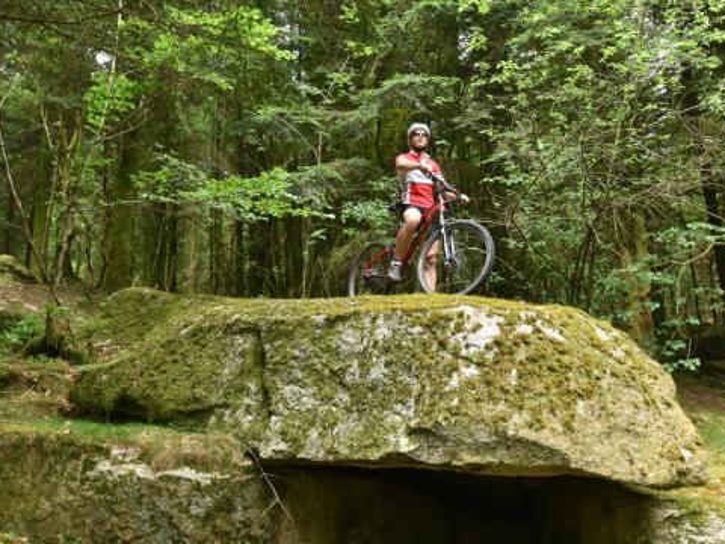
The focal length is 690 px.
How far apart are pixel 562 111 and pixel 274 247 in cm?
699

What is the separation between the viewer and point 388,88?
11.2 meters

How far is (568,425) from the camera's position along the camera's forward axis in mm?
4538

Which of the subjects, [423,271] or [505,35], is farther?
[505,35]

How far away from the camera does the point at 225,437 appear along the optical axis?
4.84m

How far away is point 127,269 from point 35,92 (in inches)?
136

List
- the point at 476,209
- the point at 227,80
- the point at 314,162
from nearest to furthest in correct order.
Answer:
the point at 227,80
the point at 476,209
the point at 314,162

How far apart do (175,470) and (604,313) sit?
8.85 m

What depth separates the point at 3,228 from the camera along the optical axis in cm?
2189

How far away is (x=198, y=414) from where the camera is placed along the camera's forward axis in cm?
513

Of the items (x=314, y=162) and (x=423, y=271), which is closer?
(x=423, y=271)

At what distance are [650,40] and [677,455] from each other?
708cm

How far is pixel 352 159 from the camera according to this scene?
12.0m

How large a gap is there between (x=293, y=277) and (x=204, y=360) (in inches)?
365

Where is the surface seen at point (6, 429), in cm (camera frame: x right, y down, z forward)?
(-264, 117, 520)

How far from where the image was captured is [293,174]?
36.0 feet

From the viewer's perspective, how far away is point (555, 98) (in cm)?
1022

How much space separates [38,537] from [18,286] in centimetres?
792

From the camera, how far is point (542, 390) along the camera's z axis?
4.60m

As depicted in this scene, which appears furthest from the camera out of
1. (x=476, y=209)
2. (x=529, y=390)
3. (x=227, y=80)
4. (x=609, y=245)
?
(x=476, y=209)

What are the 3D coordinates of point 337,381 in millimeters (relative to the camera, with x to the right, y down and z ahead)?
(-173, 765, 4828)

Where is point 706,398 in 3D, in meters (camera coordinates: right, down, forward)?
(6.76, 2.48, 13.38)

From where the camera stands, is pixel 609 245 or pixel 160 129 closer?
pixel 609 245
